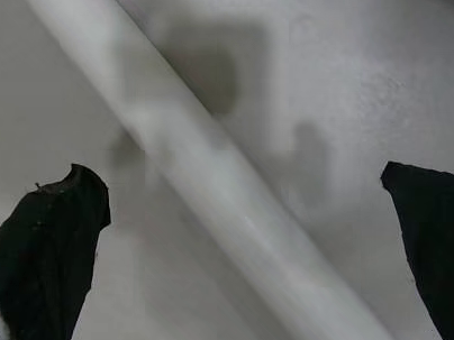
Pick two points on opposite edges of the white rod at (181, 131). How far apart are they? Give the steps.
Actual size ≈ 2.6 cm
Opposite edges: (147, 159), (207, 111)
Apparent size = √((207 − 147)² + (159 − 111)²) = 77 px
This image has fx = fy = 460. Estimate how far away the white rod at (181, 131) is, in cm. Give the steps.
Distance from the camera = focal length × actual size / apparent size = 460 × 2.6 / 77 = 15.5 cm
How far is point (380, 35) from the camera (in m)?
0.166
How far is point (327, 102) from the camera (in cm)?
17.0
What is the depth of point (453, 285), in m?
0.077
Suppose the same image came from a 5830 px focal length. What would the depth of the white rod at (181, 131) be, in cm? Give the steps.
Distance from the camera = focal length × actual size / apparent size = 5830 × 2.6 / 77 = 196.9 cm
